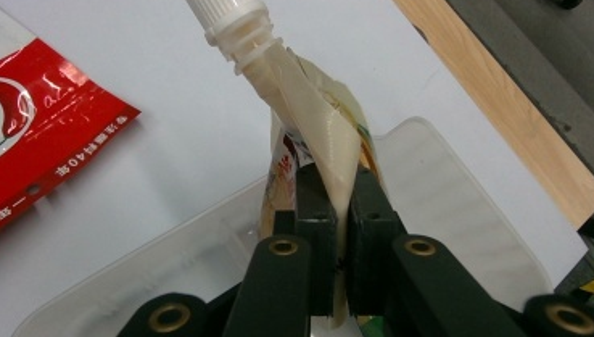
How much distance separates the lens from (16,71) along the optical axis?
0.238 m

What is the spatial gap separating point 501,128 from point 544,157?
0.177 feet

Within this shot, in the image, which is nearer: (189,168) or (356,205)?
(356,205)

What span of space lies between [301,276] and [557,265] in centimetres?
31.7

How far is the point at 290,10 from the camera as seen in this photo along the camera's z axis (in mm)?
317

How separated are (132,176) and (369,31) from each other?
0.798 feet

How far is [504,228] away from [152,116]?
0.236 meters

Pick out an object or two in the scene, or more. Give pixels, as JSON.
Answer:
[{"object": "spouted pouch", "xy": [316, 121]}]

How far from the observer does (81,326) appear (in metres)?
0.195

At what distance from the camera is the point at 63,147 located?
0.223 metres

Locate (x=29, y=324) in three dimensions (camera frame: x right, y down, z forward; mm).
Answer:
(-143, 84, 188)

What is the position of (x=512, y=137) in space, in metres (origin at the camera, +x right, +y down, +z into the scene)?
(0.219, -0.031, 0.350)

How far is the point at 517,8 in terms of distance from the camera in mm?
1362

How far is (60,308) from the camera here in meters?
0.192

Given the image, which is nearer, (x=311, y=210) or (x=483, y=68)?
(x=311, y=210)

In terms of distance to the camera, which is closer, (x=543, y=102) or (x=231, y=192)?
(x=231, y=192)

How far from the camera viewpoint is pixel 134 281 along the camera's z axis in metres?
0.210

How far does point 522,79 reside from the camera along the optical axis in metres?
1.231
